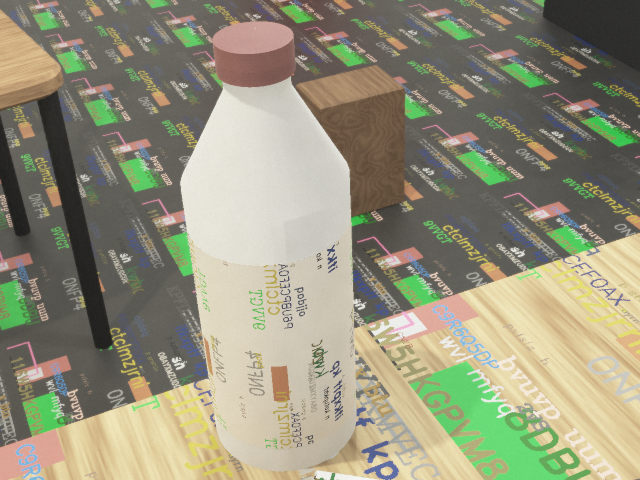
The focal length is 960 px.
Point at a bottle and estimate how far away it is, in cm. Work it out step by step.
Pixel: (272, 260)
Edges: (189, 248), (351, 243)
Apparent span = √((351 − 189)² + (248 − 243)²) = 162 px
True span ≈ 6.6 cm
Depth = focal length × true span ÷ apparent span = 960 × 6.6 ÷ 162 = 39.1 cm
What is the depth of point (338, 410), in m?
0.432
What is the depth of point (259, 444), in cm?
43.0
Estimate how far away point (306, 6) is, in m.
2.596
